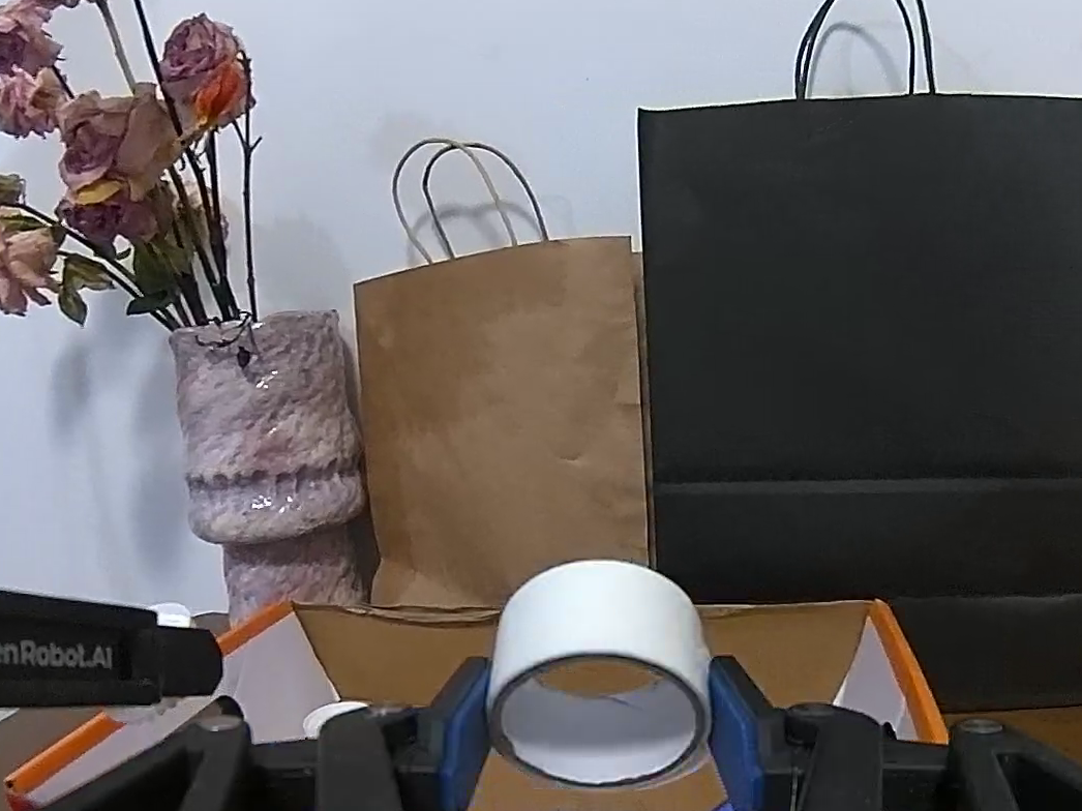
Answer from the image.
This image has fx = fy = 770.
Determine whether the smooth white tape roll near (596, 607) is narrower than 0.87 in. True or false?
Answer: false
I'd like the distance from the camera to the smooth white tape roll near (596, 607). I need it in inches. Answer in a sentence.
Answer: From the lens, the smooth white tape roll near (596, 607) is about 5.2 in away.
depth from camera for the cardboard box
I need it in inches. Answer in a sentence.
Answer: As far as I can tell, the cardboard box is 16.3 in from the camera.
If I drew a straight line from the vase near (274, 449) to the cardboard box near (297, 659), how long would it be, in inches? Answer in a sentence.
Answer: The vase near (274, 449) and the cardboard box near (297, 659) are 5.6 in apart.
